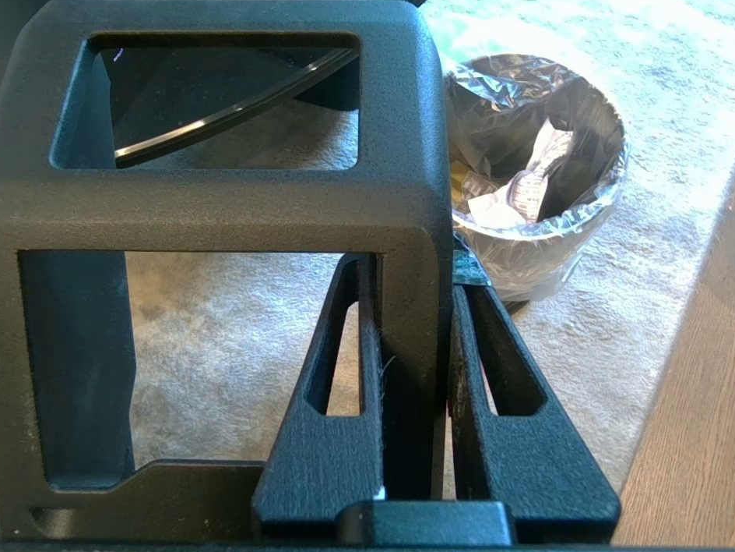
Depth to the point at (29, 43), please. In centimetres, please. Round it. 11
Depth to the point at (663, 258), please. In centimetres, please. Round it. 71
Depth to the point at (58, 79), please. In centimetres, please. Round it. 10
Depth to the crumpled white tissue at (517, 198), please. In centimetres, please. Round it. 53
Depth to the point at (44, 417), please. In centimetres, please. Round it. 10
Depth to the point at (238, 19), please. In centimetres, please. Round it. 11
